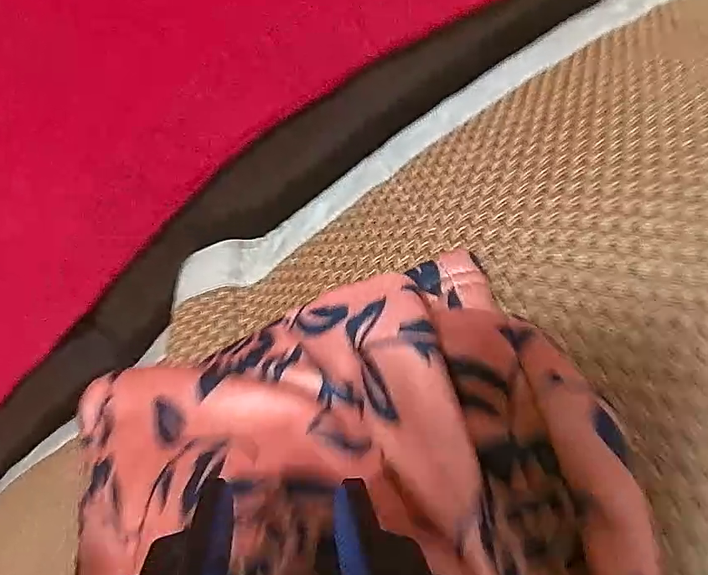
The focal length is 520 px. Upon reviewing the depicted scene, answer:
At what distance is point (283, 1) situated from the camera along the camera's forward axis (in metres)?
0.316

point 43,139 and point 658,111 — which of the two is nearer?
point 658,111

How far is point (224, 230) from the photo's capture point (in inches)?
14.89

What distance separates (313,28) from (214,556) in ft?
1.086

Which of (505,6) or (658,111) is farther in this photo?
(505,6)

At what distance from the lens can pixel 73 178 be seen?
357 millimetres

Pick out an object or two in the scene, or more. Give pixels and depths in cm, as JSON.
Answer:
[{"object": "floral cloth", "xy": [348, 401], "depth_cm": 13.3}]

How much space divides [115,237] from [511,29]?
336 millimetres

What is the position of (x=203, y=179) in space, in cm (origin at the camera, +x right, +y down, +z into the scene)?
(-10.8, -8.1, 36.0)

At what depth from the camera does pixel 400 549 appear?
0.087 metres

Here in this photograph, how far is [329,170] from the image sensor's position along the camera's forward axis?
36.1cm

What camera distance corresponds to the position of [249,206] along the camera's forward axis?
37.0 centimetres

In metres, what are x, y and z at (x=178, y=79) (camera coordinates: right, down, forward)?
(-0.120, -0.154, 0.335)

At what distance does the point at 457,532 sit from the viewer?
0.347 ft

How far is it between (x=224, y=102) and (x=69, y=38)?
5.72 inches

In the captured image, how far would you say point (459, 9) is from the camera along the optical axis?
315mm

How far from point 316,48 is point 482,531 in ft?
1.038
